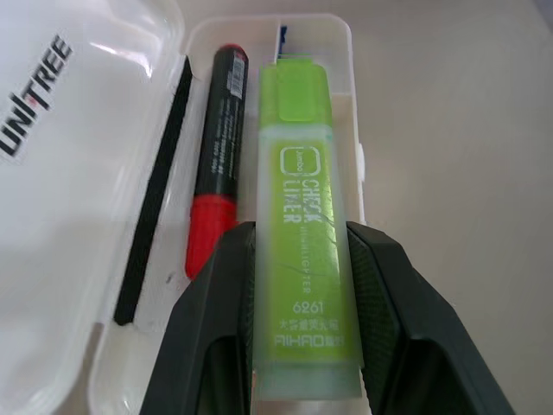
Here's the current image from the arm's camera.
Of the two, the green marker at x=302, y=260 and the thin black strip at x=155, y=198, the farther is the thin black strip.
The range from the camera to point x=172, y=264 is 13 centimeters.
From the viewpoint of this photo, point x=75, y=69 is 13 centimeters away.
